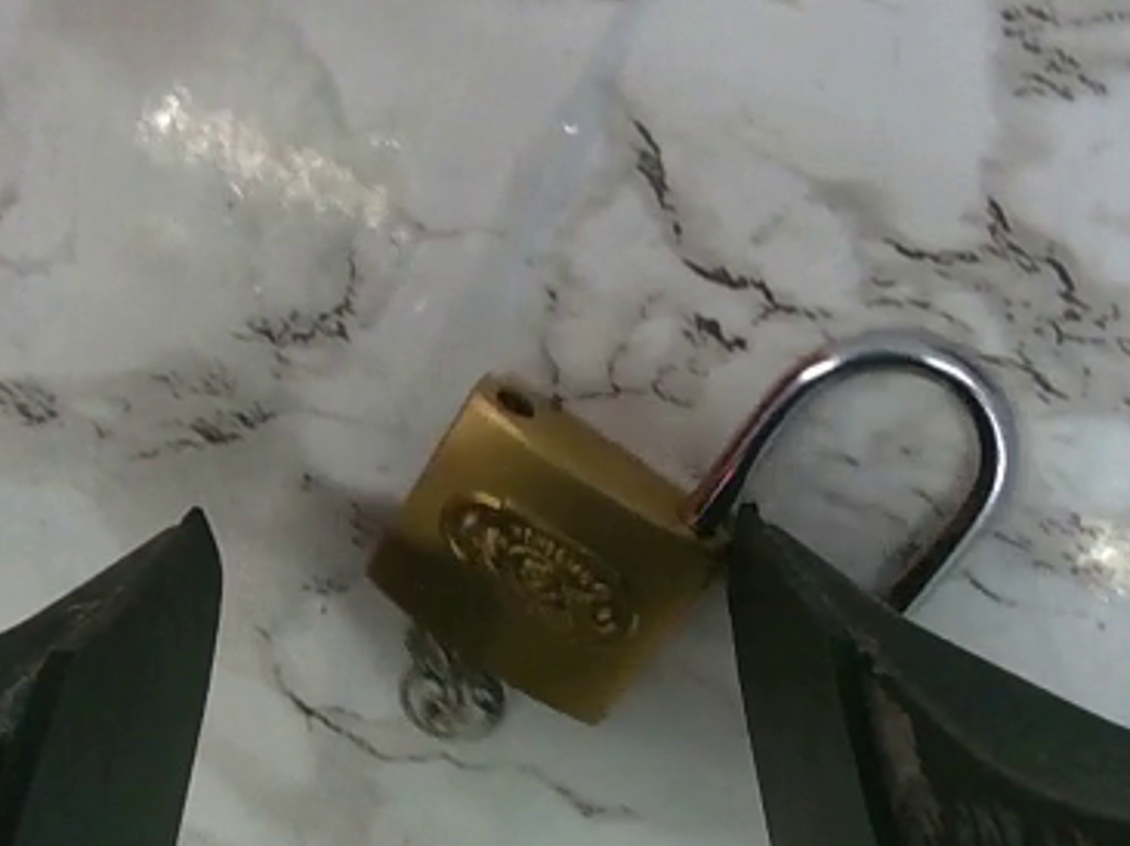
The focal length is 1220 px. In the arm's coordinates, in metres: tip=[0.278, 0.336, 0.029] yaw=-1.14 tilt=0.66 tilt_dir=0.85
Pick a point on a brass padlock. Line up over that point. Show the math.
Brass padlock: at (544, 554)
Spot straight below the gripper: (479, 550)
Error right in the picture ~ 0.009 m
Error up in the picture ~ 0.000 m
Picture right, in the arm's axes = (cos(yaw), sin(yaw)) = (cos(-1.14), sin(-1.14)) = (0.418, -0.909)
Picture up, in the arm's axes = (-sin(yaw), cos(yaw)) = (0.909, 0.418)
Move = error right * picture right + error up * picture up = 0.009 * (0.418, -0.909) + 0.000 * (0.909, 0.418) = (0.004, -0.008) m
Target = tip + move = (0.278, 0.336) + (0.004, -0.008) = (0.282, 0.328) m
Distance to move = sqrt(0.004**2 + (-0.008)**2) = 0.009 m
Lined up before moving (within 0.02 m)? 0.009 < 0.02, so yes
